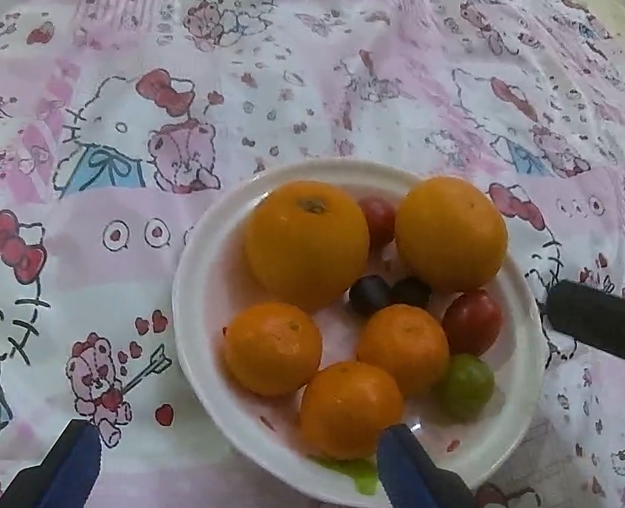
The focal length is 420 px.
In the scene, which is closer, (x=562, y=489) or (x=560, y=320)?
(x=560, y=320)

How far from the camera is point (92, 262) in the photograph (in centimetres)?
19.4

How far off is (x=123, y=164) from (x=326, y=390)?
0.582ft

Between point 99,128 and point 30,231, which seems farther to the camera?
point 99,128

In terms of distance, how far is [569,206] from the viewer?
0.987 feet

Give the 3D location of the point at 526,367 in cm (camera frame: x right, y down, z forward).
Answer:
(11.9, 5.5, 20.1)

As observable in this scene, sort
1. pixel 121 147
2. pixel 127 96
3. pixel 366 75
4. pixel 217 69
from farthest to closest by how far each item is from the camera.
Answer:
pixel 366 75 → pixel 217 69 → pixel 127 96 → pixel 121 147

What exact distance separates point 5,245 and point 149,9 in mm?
302

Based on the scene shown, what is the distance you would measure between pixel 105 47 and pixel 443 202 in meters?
0.31

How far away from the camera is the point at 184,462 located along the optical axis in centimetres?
16.2

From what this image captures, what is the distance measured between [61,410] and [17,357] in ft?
0.12

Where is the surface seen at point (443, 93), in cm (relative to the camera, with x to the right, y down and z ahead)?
(12.5, -15.0, 35.6)

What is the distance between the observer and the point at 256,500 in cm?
15.9

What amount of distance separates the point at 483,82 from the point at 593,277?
0.21m

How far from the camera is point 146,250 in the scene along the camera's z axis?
0.674 feet

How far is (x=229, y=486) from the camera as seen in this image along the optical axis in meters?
0.16

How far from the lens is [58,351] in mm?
169

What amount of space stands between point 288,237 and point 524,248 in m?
0.18

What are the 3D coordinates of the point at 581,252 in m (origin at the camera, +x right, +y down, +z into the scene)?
(0.209, -0.010, 0.276)

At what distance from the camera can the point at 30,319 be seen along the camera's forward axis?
16.9 centimetres

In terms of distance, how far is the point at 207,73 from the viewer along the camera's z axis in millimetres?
295

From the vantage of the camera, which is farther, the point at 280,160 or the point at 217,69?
the point at 217,69

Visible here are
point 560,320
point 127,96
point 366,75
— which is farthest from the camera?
point 366,75
